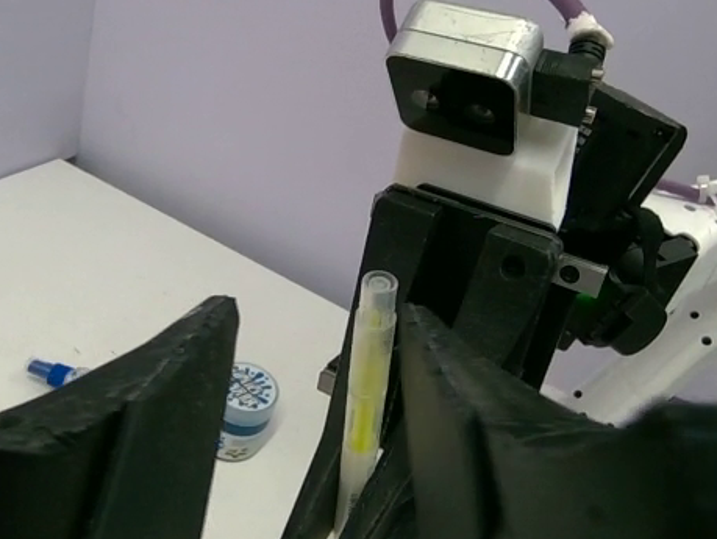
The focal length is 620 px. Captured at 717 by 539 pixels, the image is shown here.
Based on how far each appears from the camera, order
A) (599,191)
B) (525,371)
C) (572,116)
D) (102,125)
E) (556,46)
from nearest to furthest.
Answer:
(572,116) < (525,371) < (599,191) < (556,46) < (102,125)

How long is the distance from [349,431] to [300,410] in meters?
0.52

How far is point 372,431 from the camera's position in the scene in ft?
0.55

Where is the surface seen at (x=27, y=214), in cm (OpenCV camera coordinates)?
(-43.0, -7.1, 77.7)

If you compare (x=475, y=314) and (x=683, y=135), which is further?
(x=683, y=135)

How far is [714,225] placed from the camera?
0.36 metres

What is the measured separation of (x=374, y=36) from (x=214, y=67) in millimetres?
228

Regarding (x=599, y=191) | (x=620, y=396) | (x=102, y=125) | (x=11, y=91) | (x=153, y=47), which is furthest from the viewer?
(x=102, y=125)

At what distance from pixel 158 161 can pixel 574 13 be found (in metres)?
0.81

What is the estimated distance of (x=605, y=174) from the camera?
0.827 ft

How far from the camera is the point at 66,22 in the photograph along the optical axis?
79.2 centimetres

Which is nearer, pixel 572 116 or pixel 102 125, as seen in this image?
pixel 572 116

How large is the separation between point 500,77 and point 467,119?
2.5cm

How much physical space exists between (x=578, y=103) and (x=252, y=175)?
71.7 cm

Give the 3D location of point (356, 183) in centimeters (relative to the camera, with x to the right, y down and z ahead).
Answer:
(-0.2, -11.4, 81.2)

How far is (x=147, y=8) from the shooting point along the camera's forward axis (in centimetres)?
80.3

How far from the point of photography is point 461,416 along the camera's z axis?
0.08 m

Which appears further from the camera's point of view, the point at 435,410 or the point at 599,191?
the point at 599,191

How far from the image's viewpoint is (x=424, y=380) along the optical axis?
0.11m

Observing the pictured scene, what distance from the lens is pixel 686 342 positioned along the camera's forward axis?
1.582ft

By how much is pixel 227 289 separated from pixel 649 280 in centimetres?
58.1

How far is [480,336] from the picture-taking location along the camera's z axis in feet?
0.61

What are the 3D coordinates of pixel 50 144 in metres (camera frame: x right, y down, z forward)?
(-0.455, -0.185, 0.882)
